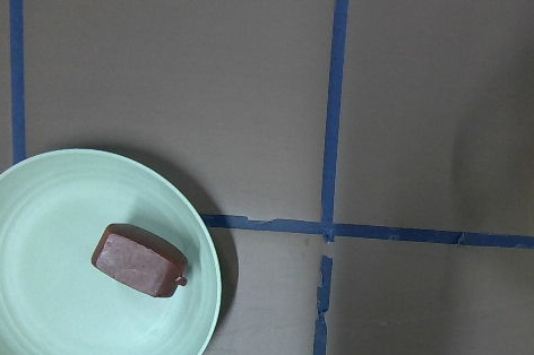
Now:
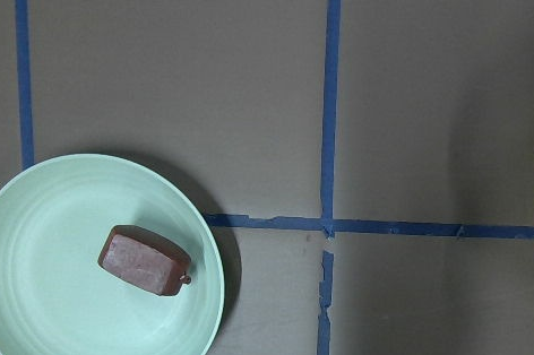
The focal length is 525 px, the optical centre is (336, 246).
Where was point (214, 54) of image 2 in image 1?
[216, 51]
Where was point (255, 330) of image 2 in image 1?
[250, 334]
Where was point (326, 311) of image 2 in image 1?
[323, 316]
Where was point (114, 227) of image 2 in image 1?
[109, 226]
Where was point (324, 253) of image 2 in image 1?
[323, 258]
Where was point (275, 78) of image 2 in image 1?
[278, 78]
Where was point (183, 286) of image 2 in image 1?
[179, 288]
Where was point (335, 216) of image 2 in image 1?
[335, 220]
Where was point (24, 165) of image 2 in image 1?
[15, 158]
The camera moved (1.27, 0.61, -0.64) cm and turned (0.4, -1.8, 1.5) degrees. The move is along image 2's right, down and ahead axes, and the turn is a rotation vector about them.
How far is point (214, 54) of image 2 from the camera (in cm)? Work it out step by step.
Same point in image 1: (216, 51)
Lens distortion: small
Corrected for the turn = (216, 51) rotated by (-0.4, 1.8, -1.5) degrees = (229, 59)
Disparity in x = 229 - 214 = 15 px
Pixels from centre = 229 - 336 = -107 px
Depth = (focal length * move right - pixels from centre * move ahead) / disparity = (525 * 1.27 - (-107) * (-0.64)) / 15 = (666.75 - 68.48) / 15 = 598.27 / 15 = 39.9 cm
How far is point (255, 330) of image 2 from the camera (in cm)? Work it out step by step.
Same point in image 1: (250, 334)
Lens distortion: small
Corrected for the turn = (250, 334) rotated by (-0.4, 1.8, -1.5) degrees = (269, 339)
Disparity in x = 269 - 255 = 14 px
Pixels from centre = 269 - 336 = -67 px
Depth = (focal length * move right - pixels from centre * move ahead) / disparity = (525 * 1.27 - (-67) * (-0.64)) / 14 = (666.75 - 42.88) / 14 = 623.87 / 14 = 44.6 cm
